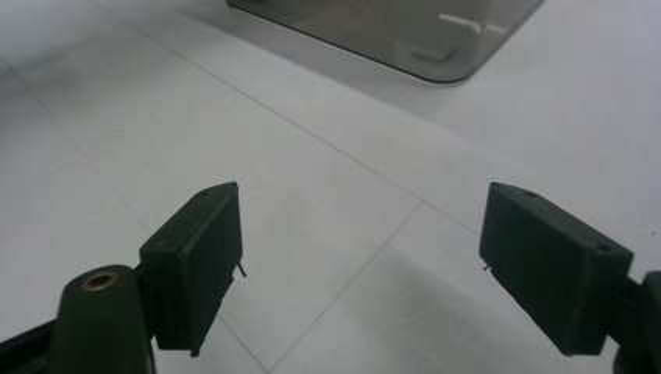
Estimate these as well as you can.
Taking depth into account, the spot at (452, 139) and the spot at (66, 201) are 0.20 m apart.
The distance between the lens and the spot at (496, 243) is 0.09 m.
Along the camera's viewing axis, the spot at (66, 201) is 0.18 m out.
